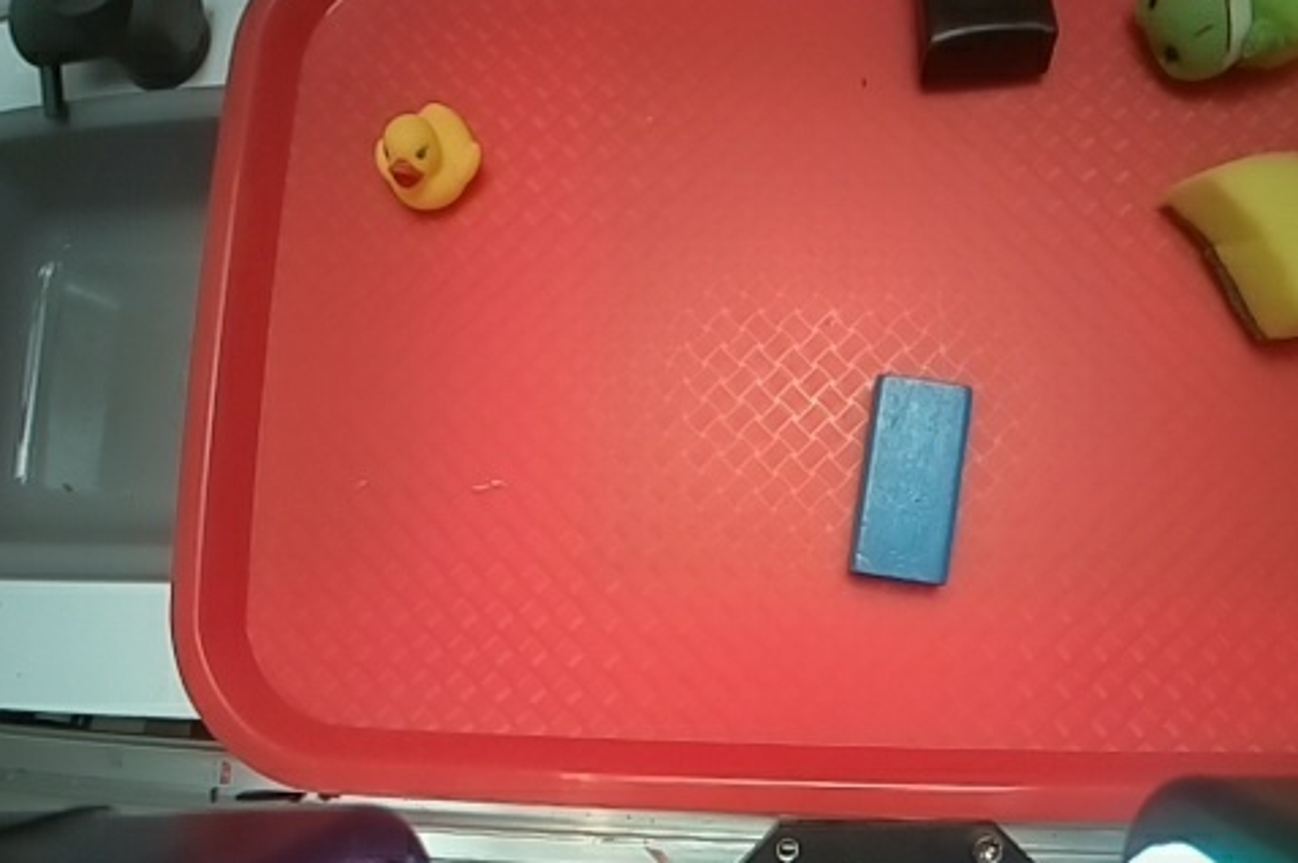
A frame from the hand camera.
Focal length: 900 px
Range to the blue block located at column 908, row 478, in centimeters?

Looks like 26.9 centimeters.

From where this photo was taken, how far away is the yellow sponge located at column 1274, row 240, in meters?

Its depth is about 0.255 meters.

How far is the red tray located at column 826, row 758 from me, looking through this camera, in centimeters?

Looks like 27.2 centimeters.

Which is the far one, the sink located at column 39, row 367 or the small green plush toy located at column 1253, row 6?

The sink, I'd say.

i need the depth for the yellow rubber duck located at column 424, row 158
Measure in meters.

Around 0.278 meters.

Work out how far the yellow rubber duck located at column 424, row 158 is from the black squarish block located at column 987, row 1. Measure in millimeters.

Looks like 184 millimeters.

